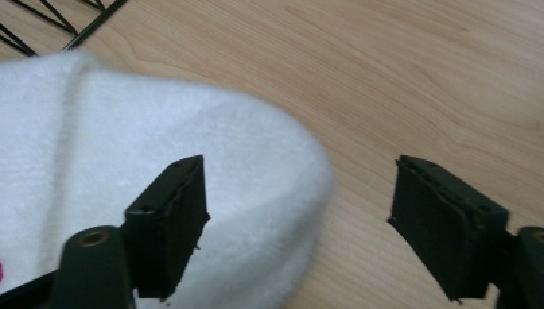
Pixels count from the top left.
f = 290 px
| the spot at pixel x=360, y=109 z-depth | 0.21 m |
| the spot at pixel x=513, y=76 distance from viewpoint | 0.22 m |
| the spot at pixel x=257, y=23 range from camera | 0.24 m |
